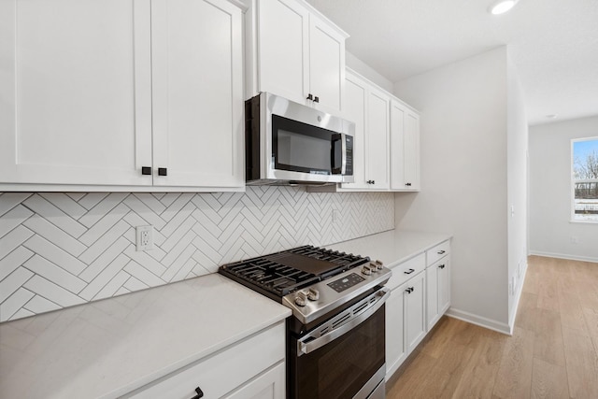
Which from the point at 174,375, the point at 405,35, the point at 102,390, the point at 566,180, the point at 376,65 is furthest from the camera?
the point at 566,180

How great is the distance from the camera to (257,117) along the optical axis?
4.16 ft

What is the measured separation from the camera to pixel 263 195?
1741 mm

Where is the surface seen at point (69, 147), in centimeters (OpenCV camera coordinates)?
(-74, -17, 83)

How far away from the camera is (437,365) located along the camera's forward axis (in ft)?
6.61

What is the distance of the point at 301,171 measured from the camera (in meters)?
1.44

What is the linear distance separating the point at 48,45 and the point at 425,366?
9.08 feet

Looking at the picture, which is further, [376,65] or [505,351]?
[376,65]

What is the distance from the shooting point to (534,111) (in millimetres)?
4434

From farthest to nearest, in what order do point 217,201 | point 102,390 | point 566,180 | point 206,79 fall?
point 566,180, point 217,201, point 206,79, point 102,390

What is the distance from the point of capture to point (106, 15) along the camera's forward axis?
902 millimetres

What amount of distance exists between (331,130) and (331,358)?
1249mm

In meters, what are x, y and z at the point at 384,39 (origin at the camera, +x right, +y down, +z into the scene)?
(0.78, -1.45, 2.36)

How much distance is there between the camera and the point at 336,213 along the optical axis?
7.75 ft

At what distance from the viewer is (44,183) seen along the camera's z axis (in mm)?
792

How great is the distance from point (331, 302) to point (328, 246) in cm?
114

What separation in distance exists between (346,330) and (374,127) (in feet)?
5.55

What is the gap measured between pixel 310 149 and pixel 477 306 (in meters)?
2.49

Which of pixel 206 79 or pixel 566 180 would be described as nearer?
pixel 206 79

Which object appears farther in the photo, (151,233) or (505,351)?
(505,351)

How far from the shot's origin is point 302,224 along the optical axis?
202 centimetres

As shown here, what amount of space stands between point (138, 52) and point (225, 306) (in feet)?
3.40

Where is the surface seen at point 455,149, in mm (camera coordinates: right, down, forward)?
(1672, -539, 2768)
